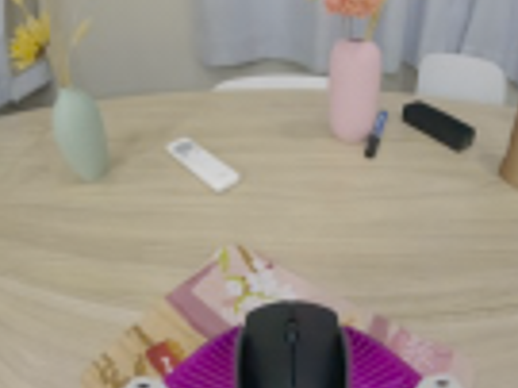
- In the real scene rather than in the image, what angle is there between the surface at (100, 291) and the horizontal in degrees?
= 0
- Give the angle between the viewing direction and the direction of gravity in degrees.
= 52
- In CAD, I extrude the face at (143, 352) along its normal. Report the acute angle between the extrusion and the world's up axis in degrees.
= 2
